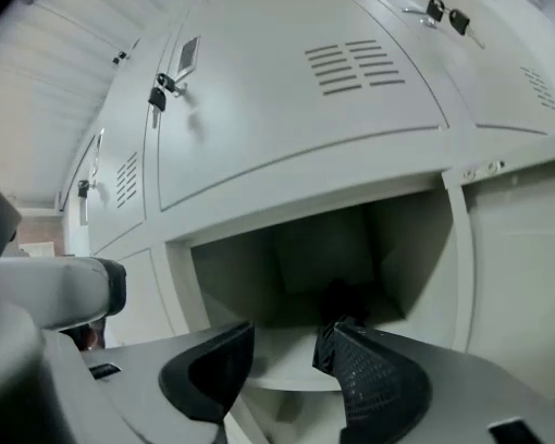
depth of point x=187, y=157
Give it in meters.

0.142 m

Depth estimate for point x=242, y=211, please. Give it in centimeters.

12.0 cm

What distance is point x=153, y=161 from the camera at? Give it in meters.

0.162 m

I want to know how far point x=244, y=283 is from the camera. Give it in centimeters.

31.2 cm

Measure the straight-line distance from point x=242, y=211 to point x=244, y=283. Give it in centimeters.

23.5 cm

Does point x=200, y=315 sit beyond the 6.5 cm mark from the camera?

Yes

